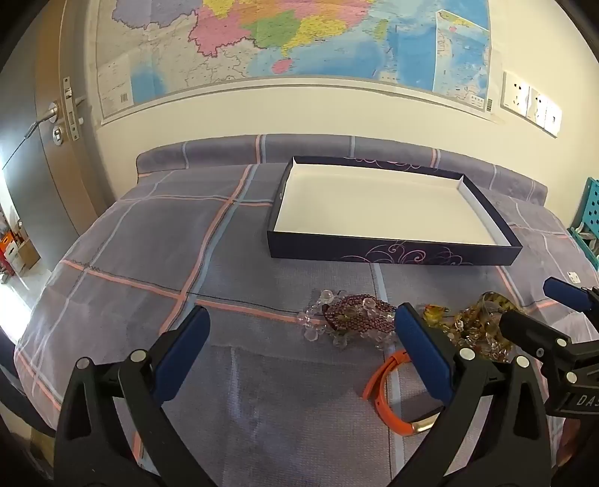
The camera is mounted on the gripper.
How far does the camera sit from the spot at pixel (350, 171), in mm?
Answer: Its depth is about 336 mm.
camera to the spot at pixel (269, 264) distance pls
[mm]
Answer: Roughly 210 mm from the viewpoint.
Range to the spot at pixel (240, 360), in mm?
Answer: Close to 141 mm.
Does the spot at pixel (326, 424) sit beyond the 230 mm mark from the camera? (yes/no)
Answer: no
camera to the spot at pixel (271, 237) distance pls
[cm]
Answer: Roughly 20.1 cm from the viewpoint.
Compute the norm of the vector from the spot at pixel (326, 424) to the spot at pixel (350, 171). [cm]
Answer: The distance is about 32.2 cm.
